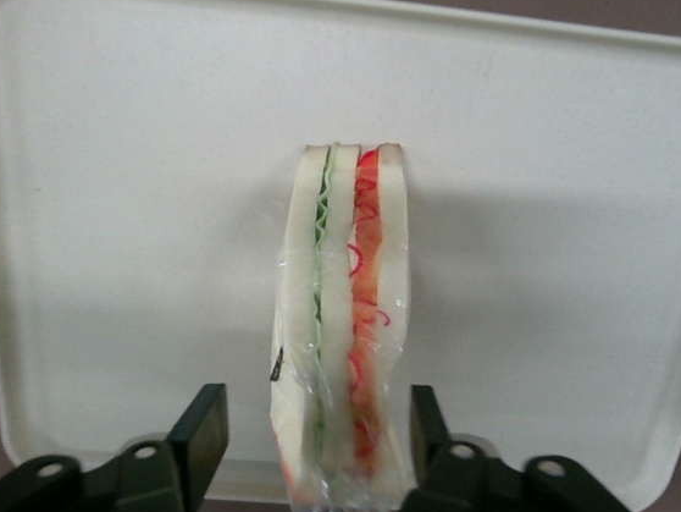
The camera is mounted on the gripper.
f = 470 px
Query: If you measured straight from the spot at pixel (276,234) to the wedge sandwich located at (342,331) with a ruler, what would you get, in inches? Answer in a sentence.
Result: Between the spot at pixel (276,234) and the wedge sandwich located at (342,331), the distance is 3.5 inches.
Query: What's the distance to the spot at pixel (233,232) from the camera position, in inches? Answer in a sentence.
Result: In camera coordinates, the spot at pixel (233,232) has a depth of 9.3 inches.
Query: I want to know how far the spot at pixel (466,346) is from the camera. Use inches. Answer in a sentence.
Result: From the viewpoint of this photo, the spot at pixel (466,346) is 10.0 inches away.
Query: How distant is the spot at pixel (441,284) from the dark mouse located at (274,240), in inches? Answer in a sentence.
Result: No dark mouse in view, so I can't say.
